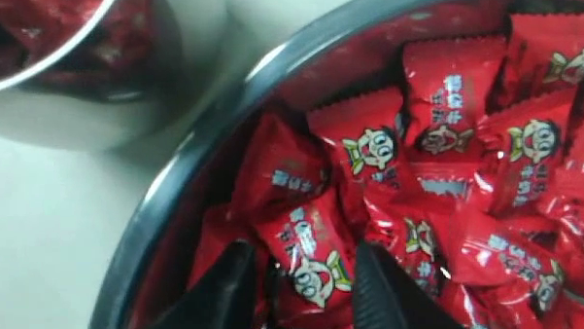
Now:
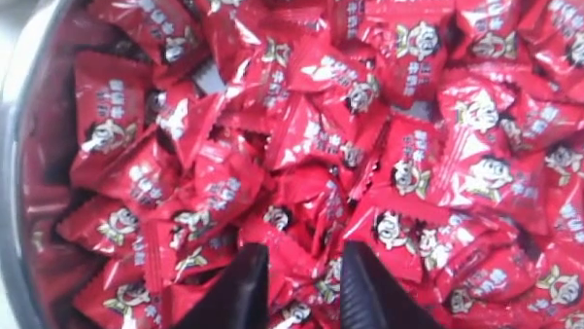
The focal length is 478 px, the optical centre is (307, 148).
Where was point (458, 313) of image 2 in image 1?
out of view
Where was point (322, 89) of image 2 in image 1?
[497, 282]
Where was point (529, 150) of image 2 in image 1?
out of view
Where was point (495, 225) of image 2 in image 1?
out of view
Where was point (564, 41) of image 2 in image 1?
out of view
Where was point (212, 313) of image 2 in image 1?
on the gripper
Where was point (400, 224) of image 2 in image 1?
out of view
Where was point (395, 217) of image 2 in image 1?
out of view
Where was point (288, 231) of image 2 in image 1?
out of view
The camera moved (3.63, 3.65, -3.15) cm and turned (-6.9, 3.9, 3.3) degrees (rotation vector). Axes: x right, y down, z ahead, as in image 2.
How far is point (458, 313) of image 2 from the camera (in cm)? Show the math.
In image 1: out of view, so can't triangulate
Depth ~ 16.7 cm
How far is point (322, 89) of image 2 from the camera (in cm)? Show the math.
In image 1: (497, 282)
Lens distortion: small
Corrected for the turn = (497, 282) rotated by (6.9, -3.9, -3.3) degrees = (462, 210)
Disparity in x = 462 - 322 = 140 px
Pixels from centre = 462 - 307 = 155 px
Depth = (focal length * move right - pixels from centre * move ahead) / disparity = (478 * 3.63 - 155 * (-3.15)) / 140 = (1735.14 - (-488.25)) / 140 = 2223.39 / 140 = 15.9 cm
